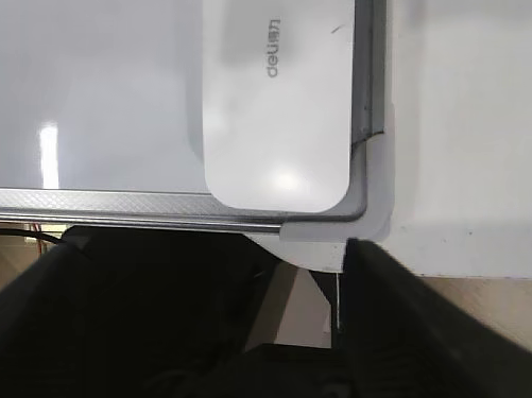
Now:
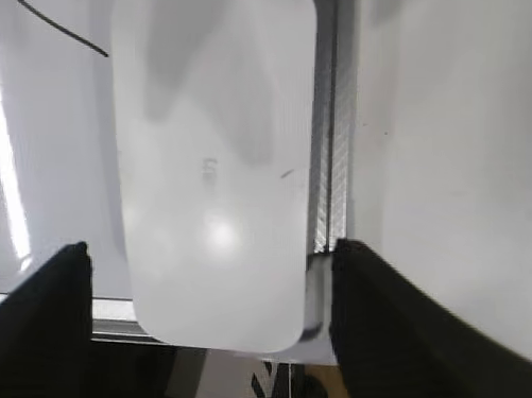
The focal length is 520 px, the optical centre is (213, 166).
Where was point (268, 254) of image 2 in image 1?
[319, 105]
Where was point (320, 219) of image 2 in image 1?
[364, 106]
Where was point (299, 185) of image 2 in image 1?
[347, 39]
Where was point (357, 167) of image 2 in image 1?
[396, 65]
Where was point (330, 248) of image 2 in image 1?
[373, 132]
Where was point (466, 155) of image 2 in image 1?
[489, 48]
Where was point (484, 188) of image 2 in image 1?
[507, 78]
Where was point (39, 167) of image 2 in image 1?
[131, 75]
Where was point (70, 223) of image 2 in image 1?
[150, 126]
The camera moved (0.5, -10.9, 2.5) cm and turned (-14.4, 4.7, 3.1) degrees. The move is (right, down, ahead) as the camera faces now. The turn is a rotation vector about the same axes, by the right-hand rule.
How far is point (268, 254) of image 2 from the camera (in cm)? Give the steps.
Same point in image 1: (319, 105)
Lens distortion: small
Corrected for the turn = (319, 105) rotated by (14.4, -4.7, -3.1) degrees = (273, -38)
Parallax in y = -38 - 254 = -292 px
Pixels from centre = -38 - 166 = -204 px
Depth = (focal length × move down - pixels from centre × move ahead) / parallax = (520 × (-10.9) - (-204) × 2.5) / (-292) = (-5668 - (-510)) / (-292) = -5158 / (-292) = 17.7 cm
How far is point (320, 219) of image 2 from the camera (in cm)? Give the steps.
Same point in image 1: (364, 106)
Lens distortion: small
Corrected for the turn = (364, 106) rotated by (14.4, -4.7, -3.1) degrees = (320, -38)
Parallax in y = -38 - 219 = -257 px
Pixels from centre = -38 - 166 = -204 px
Depth = (focal length × move down - pixels from centre × move ahead) / parallax = (520 × (-10.9) - (-204) × 2.5) / (-257) = (-5668 - (-510)) / (-257) = -5158 / (-257) = 20.1 cm
